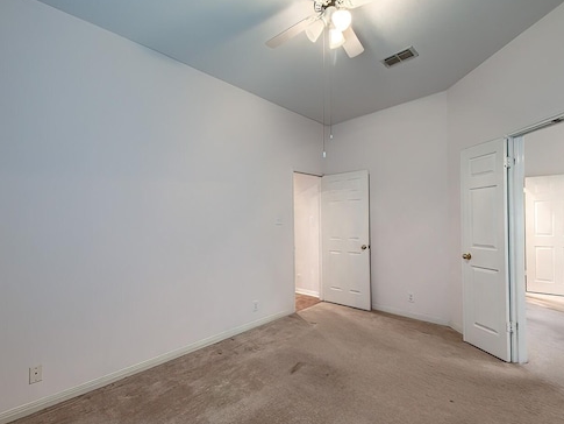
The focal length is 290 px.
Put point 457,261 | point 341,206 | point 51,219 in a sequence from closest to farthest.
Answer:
1. point 51,219
2. point 457,261
3. point 341,206

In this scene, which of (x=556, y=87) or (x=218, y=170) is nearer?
(x=556, y=87)

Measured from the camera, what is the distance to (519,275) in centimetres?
273

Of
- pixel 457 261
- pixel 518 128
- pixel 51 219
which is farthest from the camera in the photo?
pixel 457 261

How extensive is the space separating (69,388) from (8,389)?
0.37 meters

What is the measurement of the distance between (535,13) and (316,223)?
11.4ft

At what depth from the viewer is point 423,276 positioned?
12.7 feet

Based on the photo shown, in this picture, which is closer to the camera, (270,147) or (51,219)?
(51,219)

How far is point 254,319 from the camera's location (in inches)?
143

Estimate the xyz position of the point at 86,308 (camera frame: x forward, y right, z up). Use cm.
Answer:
(232, -157, -77)

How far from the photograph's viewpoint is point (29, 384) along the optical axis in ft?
6.70

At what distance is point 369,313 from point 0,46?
4.62 meters

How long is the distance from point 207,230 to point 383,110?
2997mm

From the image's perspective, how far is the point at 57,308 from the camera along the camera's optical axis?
7.14 ft

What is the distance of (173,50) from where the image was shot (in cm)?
278

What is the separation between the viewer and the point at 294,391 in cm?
228

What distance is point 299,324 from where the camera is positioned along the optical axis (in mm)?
3759

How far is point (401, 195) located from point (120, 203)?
3438mm

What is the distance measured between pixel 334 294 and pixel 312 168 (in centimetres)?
204

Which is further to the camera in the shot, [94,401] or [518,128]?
[518,128]

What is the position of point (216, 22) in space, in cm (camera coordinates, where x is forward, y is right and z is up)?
(238, -53, 153)

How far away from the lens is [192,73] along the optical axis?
308 cm

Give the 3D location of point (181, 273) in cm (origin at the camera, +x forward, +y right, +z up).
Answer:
(294, -101, -62)
